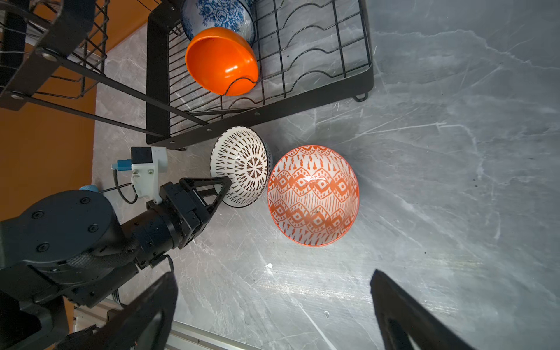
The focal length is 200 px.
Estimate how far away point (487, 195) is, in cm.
21.2
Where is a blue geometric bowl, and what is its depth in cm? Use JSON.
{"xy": [203, 13], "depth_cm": 32.4}
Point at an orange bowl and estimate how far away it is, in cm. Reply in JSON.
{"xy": [220, 60], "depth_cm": 32.6}
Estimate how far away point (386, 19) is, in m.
0.27
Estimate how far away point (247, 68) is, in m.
0.33
